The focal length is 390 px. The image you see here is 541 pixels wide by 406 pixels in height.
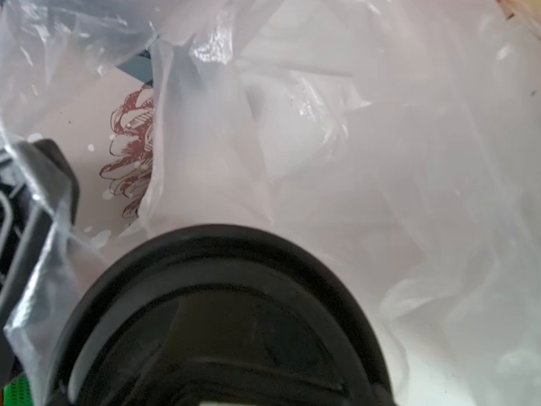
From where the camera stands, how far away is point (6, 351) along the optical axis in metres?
0.105

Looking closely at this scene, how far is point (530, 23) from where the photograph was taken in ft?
0.618

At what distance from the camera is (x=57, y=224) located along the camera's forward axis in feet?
0.294

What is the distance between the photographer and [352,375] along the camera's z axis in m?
0.091

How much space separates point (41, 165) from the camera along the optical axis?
0.086m

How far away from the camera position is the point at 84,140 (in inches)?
23.62
